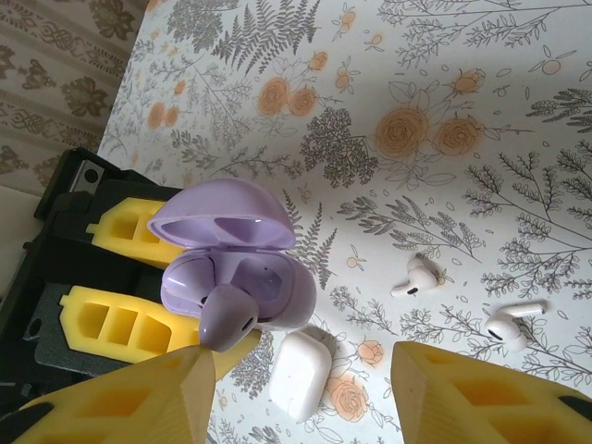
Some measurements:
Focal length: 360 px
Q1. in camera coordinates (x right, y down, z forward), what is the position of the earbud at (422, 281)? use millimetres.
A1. [78, 38, 228]

